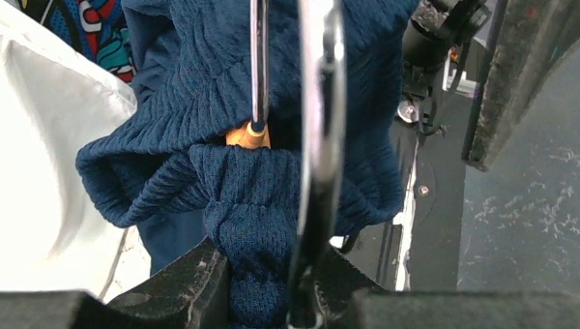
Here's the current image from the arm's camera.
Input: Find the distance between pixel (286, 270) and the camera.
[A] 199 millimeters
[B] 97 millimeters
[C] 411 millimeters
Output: B
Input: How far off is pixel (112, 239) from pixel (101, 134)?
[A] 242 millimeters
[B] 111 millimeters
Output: B
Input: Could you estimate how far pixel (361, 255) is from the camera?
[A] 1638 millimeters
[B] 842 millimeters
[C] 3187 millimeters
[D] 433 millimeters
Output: D
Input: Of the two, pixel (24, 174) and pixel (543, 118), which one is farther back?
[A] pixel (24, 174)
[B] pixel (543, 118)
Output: B
